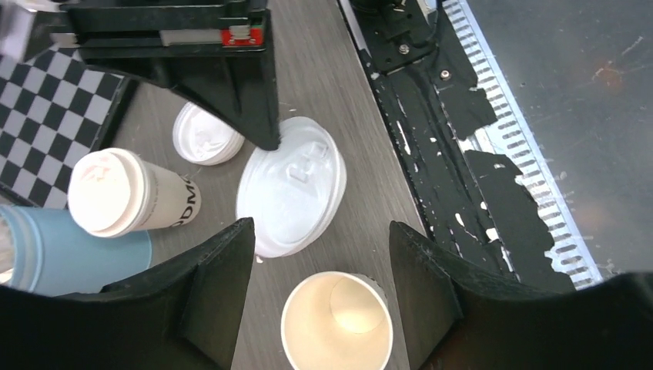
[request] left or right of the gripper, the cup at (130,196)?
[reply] left
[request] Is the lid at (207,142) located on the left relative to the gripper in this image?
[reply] yes
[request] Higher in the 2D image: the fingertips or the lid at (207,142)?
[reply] the lid at (207,142)
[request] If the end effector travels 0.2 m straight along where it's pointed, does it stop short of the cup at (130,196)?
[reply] no
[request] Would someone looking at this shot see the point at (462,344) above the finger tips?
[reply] no
